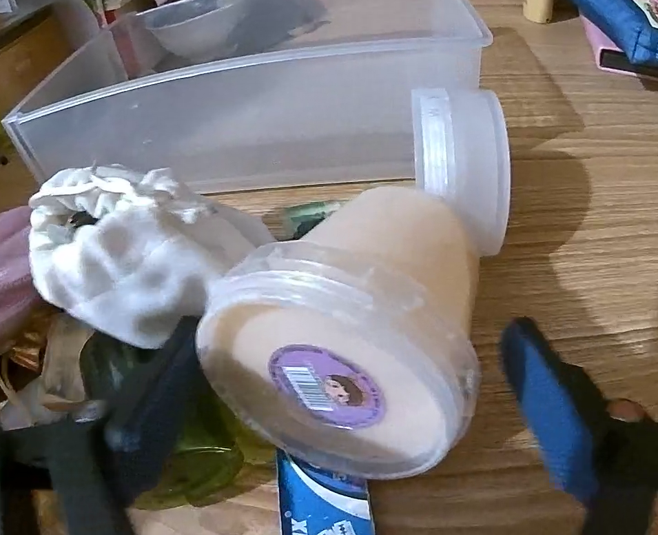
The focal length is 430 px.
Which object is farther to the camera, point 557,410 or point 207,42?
point 207,42

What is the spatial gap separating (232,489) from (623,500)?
0.113m

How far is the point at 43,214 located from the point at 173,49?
239 mm

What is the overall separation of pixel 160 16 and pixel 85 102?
155 mm

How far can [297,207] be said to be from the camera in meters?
0.201

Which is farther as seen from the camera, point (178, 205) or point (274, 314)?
point (178, 205)

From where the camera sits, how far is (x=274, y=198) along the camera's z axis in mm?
209

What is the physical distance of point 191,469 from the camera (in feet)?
0.365

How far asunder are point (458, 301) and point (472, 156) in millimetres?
50

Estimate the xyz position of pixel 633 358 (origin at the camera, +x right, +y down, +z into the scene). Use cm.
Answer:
(10.7, 3.6, 12.1)

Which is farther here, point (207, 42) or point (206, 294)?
point (207, 42)

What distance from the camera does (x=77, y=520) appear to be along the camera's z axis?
48 millimetres

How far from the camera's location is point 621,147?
18.8 centimetres

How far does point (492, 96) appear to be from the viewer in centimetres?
12.6

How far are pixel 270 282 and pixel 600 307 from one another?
0.128m

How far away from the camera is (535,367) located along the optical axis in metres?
0.090

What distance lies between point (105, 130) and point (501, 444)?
8.51 inches

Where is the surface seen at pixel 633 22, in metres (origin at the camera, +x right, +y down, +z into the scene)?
(0.188, -0.145, 0.179)

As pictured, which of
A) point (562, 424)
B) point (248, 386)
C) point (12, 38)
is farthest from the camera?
point (12, 38)

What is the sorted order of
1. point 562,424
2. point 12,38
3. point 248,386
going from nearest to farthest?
point 562,424, point 248,386, point 12,38

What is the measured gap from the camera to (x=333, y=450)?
10.4 centimetres

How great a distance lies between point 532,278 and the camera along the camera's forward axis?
15.3 cm

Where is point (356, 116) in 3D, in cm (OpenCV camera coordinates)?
(1.1, -6.3, 17.2)
